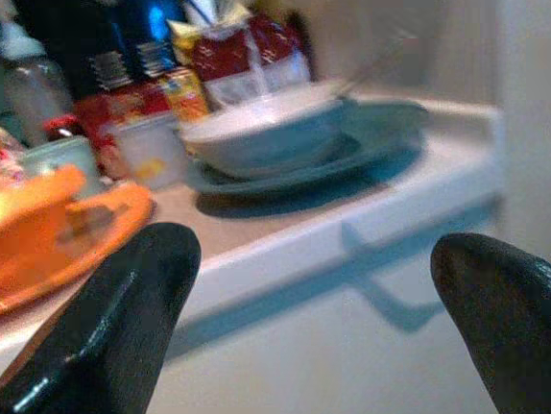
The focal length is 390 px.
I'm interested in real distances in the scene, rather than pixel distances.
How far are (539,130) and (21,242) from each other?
0.406 metres

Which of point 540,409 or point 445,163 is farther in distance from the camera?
point 445,163

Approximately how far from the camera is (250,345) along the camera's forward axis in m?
0.311

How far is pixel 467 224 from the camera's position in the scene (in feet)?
1.072

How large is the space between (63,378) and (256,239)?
0.227 meters

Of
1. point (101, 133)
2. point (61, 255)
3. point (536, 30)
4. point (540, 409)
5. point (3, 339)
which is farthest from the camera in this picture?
point (101, 133)

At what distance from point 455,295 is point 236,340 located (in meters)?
0.241

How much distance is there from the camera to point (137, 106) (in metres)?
0.557

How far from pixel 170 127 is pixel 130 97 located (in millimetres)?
141

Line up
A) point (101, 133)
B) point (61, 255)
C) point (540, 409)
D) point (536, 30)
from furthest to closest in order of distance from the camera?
point (101, 133) → point (61, 255) → point (536, 30) → point (540, 409)

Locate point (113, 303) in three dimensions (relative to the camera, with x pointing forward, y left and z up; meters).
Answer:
(0.064, 0.026, -0.016)

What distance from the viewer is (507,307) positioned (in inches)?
2.82

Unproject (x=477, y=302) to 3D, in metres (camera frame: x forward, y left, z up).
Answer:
(0.082, -0.043, -0.020)

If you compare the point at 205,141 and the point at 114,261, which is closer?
the point at 114,261

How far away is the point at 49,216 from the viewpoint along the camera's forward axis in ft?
0.961

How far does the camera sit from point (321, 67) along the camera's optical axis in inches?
22.95

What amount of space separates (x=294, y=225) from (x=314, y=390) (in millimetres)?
166

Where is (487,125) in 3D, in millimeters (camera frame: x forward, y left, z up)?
(303, -167, 64)

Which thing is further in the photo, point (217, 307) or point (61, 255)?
point (61, 255)

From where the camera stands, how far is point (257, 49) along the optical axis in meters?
0.564

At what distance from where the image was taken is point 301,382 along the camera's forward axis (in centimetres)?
34.2

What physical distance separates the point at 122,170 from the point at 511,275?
57.5 cm

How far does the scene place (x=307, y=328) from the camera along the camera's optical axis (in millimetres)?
323
